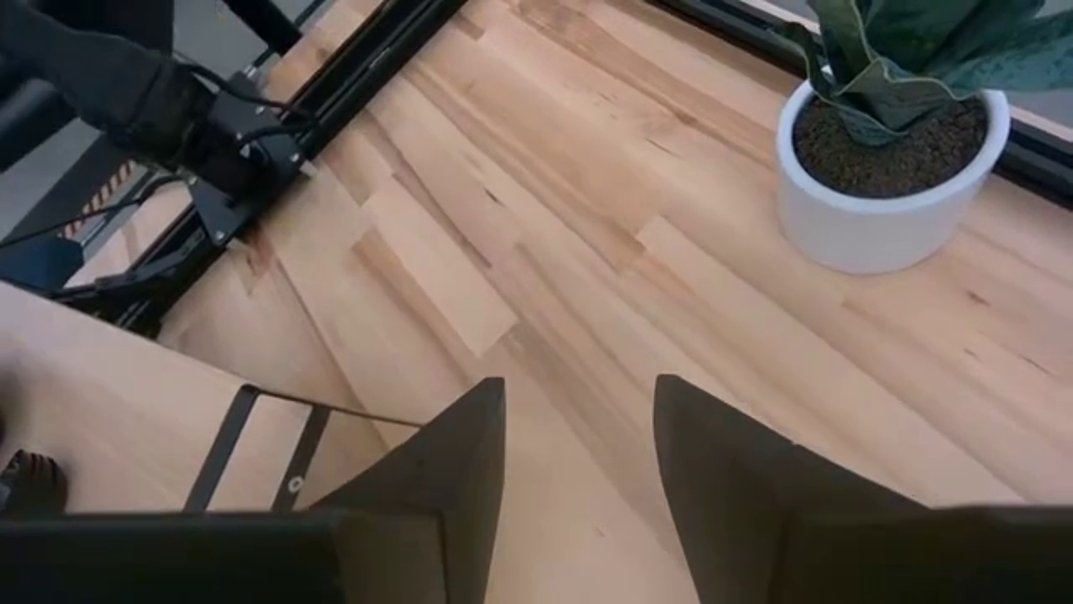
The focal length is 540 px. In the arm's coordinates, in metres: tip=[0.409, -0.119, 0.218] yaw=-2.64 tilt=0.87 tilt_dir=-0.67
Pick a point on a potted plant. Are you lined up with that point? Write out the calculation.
Potted plant: at (896, 116)
Spot straight below the gripper: (726, 495)
Error right in the image ≈ 0.100 m
Error up in the image ≈ 0.138 m
Image right, in the arm's axes = (cos(yaw), sin(yaw)) = (cos(-2.64), sin(-2.64)) = (-0.877, -0.481)
Image up, in the arm's axes = (-sin(yaw), cos(yaw)) = (0.481, -0.877)
Move = error right * image right + error up * image up = 0.100 * (-0.877, -0.481) + 0.138 * (0.481, -0.877) = (-0.021, -0.169) m
Target = tip + move = (0.409, -0.119) + (-0.021, -0.169) = (0.388, -0.288) m
Length of the move = sqrt((-0.021)^2 + (-0.169)^2) = 0.170 m
Lined up (within 0.02 m)? 0.170 >= 0.02, so no
